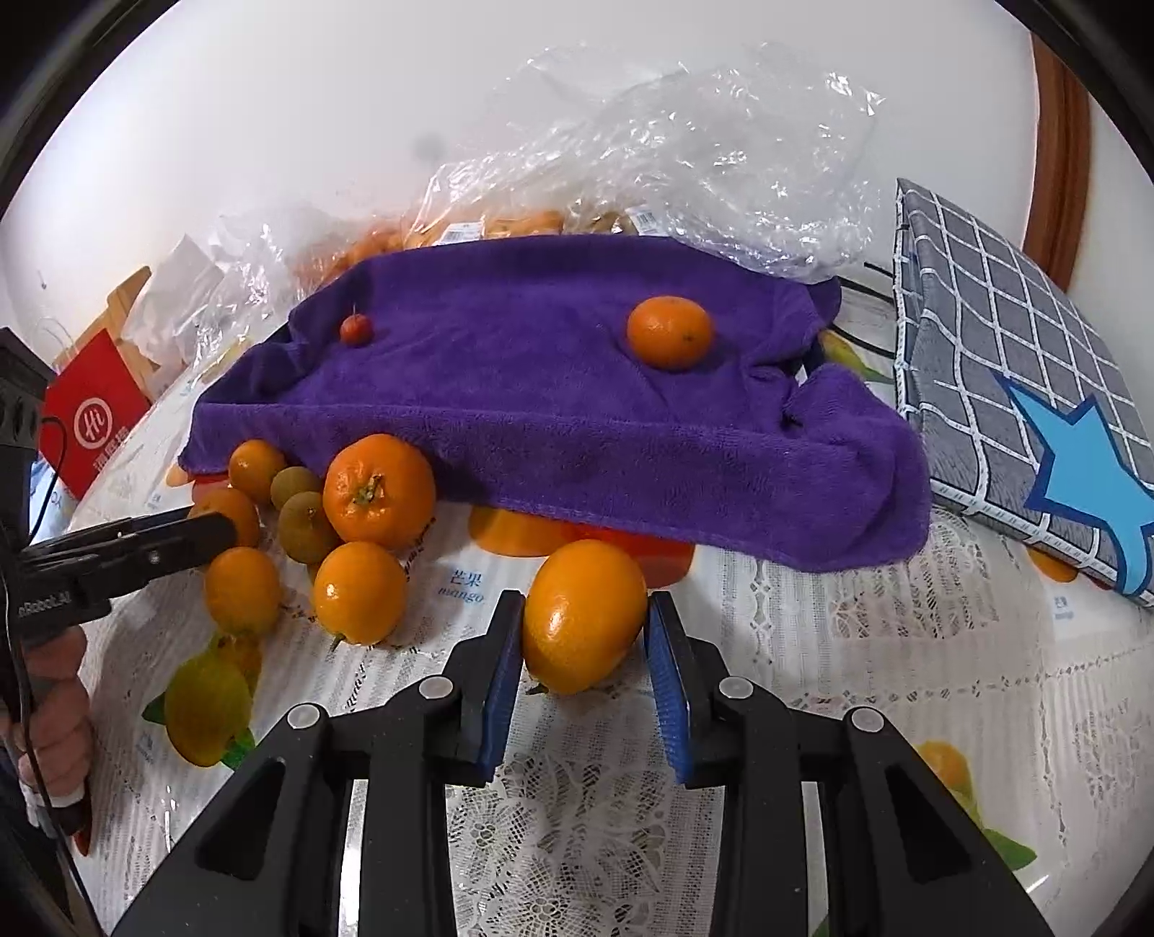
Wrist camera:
Looking at the image, the purple towel located at 498,362 is positioned relative to the fruit located at 586,593 in this vertical direction: up.
the fruit located at 586,593 is the destination; in depth from the camera, the purple towel located at 498,362 goes closer
